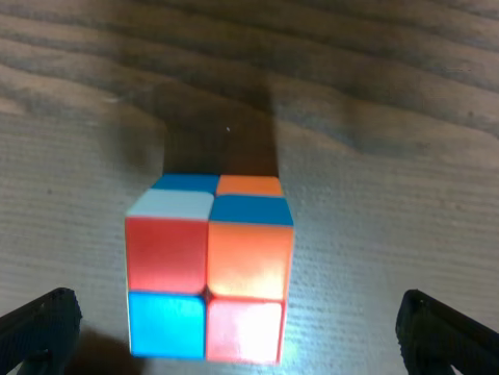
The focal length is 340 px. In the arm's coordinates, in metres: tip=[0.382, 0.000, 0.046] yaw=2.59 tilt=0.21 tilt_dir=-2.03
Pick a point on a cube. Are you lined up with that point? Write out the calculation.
Cube: pixel (208, 223)
Going straight down, the gripper lands at: (230, 297)
Error right in the image ≈ -0.007 m
Error up in the image ≈ 0.023 m
Image right, in the arm's axes = (cos(yaw), sin(yaw)) = (cos(2.59), sin(2.59)) = (-0.852, 0.524)
Image up, in the arm's axes = (-sin(yaw), cos(yaw)) = (-0.524, -0.852)
Move = error right × image right + error up × image up = -0.007 × (-0.852, 0.524) + 0.023 × (-0.524, -0.852) = (-0.006, -0.023) m
Target = tip + move = (0.382, 0.000) + (-0.006, -0.023) = (0.376, -0.023) m
Length of the move = √((-0.006)² + (-0.023)²) = 0.024 m
Lined up (within 0.02 m)? 0.024 ≥ 0.02, so no
